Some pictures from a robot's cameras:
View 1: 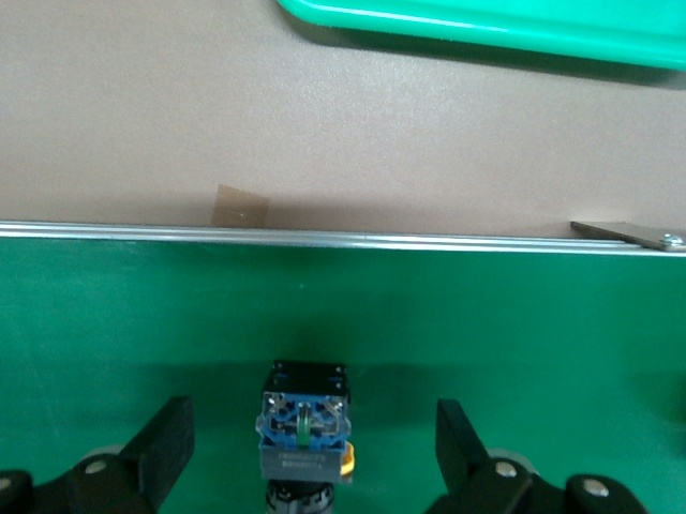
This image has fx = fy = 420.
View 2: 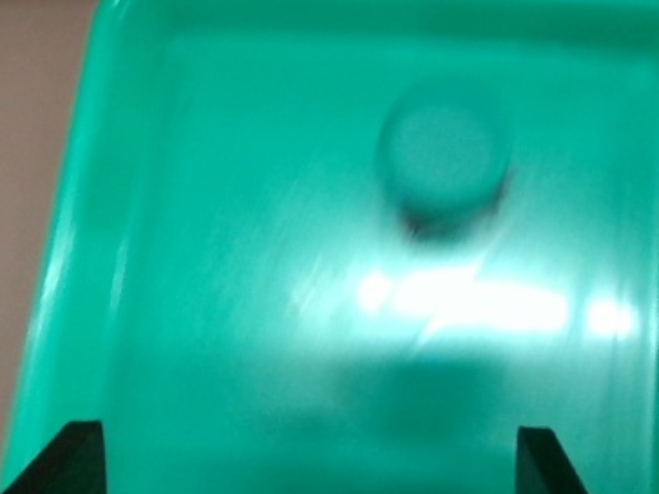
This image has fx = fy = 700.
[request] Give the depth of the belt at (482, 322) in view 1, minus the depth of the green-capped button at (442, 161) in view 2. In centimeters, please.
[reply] -3.4 cm
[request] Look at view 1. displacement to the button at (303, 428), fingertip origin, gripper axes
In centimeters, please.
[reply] left 0.5 cm / down 0.0 cm / back 1.4 cm
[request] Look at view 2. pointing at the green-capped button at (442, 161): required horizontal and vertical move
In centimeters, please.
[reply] right 3.5 cm / up 6.2 cm
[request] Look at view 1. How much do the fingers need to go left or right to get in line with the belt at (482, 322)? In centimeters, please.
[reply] right 6.9 cm
